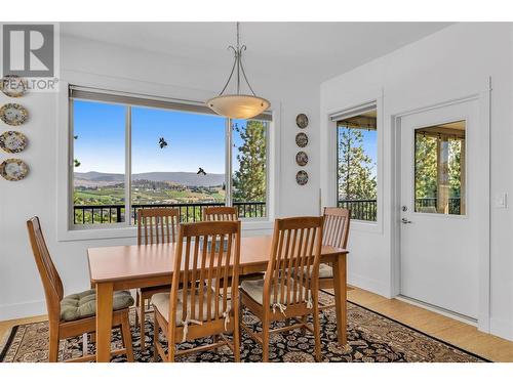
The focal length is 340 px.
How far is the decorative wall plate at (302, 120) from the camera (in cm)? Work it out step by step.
Opposite edges: (302, 113), (302, 129)
Actual size ≈ 21.1 cm
Apparent size = 129 - 113 = 16 px
Distance from the camera = focal length × actual size / apparent size = 340 × 21.1 / 16 = 448.4 cm
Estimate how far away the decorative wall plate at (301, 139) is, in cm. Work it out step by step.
Opposite edges: (301, 132), (301, 147)
Actual size ≈ 20.8 cm
Apparent size = 147 - 132 = 15 px
Distance from the camera = focal length × actual size / apparent size = 340 × 20.8 / 15 = 471.5 cm
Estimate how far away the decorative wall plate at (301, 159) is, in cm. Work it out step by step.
Opposite edges: (301, 150), (301, 166)
Actual size ≈ 20.9 cm
Apparent size = 166 - 150 = 16 px
Distance from the camera = focal length × actual size / apparent size = 340 × 20.9 / 16 = 444.1 cm
